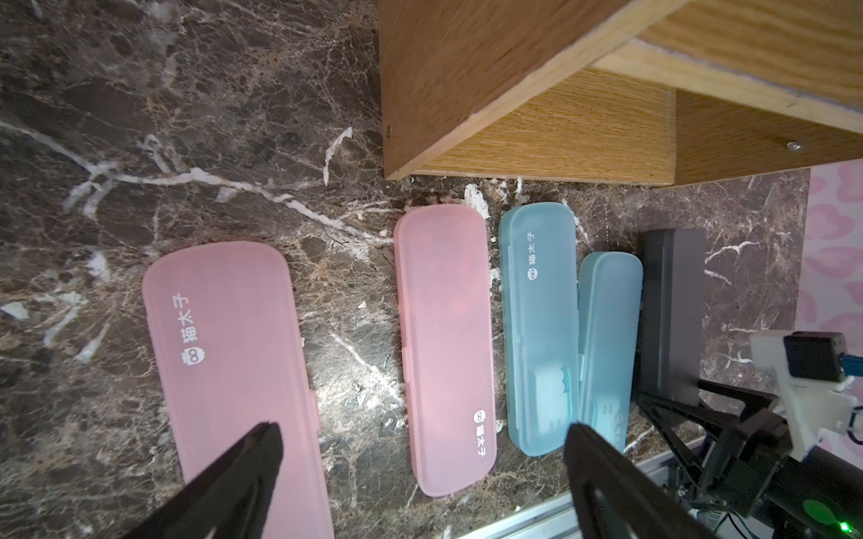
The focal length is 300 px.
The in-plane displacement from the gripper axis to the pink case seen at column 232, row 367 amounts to 11.1 cm left and 4.0 cm down.
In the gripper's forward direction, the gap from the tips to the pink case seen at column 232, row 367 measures 7.1 cm.
